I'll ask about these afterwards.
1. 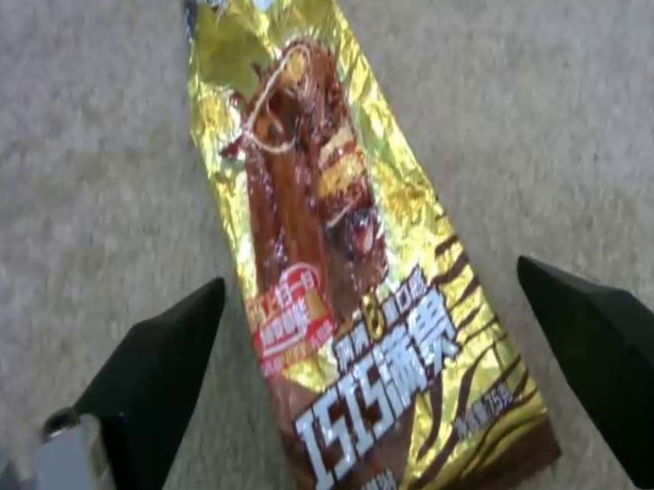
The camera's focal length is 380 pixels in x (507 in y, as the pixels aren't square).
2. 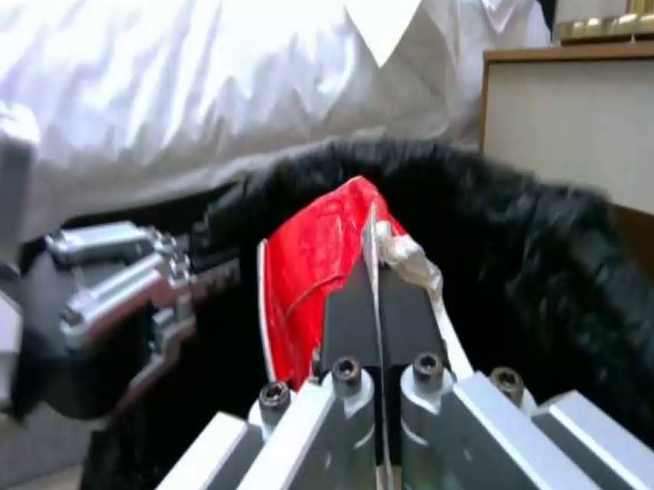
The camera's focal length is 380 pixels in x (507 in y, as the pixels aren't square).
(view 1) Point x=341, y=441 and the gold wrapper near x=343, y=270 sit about 1.5 inches from each other.
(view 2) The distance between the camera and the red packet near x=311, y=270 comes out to 6.1 inches.
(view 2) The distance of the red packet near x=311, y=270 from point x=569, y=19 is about 38.2 inches.
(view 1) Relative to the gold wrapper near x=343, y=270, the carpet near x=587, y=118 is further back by 1.3 inches.
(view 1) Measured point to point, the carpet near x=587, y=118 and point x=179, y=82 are 6.7 inches apart.
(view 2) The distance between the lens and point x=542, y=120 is 23.3 inches.
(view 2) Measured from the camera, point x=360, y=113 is 24.3 inches away.
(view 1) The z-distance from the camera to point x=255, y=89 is 5.5 inches.
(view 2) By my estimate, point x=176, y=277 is 7.2 inches from the camera.
